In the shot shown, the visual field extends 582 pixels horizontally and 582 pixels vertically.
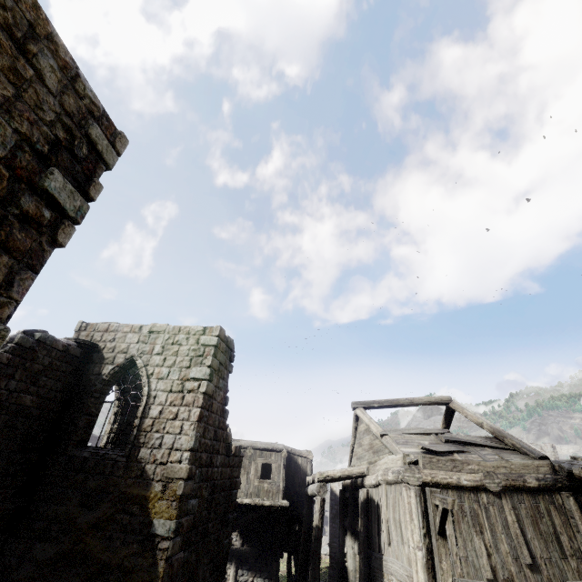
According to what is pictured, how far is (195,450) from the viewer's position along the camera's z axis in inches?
358

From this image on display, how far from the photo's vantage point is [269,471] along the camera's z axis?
86.1ft

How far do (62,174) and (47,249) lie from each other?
1063 mm

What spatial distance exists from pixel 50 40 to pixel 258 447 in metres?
20.3

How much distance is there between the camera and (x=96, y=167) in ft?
14.8

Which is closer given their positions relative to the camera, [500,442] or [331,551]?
[500,442]

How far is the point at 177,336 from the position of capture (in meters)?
10.9

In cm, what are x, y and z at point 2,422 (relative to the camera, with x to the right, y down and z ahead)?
(-802, 365, 808)

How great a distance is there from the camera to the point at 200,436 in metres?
9.40

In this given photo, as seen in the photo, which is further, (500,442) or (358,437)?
(358,437)

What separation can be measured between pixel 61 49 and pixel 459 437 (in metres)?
14.7

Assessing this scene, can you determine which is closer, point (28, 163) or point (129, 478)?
point (28, 163)

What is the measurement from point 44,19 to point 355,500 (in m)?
18.2

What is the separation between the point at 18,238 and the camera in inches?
134

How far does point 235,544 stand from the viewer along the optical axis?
707 inches

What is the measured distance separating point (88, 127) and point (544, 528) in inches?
580

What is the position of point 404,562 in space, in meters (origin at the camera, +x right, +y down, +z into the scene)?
(3.36, 8.06, 8.64)

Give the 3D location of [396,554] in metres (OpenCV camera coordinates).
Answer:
(3.34, 8.30, 9.17)

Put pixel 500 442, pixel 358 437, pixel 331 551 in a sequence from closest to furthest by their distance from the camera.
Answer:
1. pixel 500 442
2. pixel 358 437
3. pixel 331 551

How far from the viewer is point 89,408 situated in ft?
32.3

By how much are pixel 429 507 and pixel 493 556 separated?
9.84 ft

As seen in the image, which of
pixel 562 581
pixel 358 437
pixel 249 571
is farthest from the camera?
pixel 249 571

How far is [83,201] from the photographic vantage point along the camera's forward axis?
4.21m
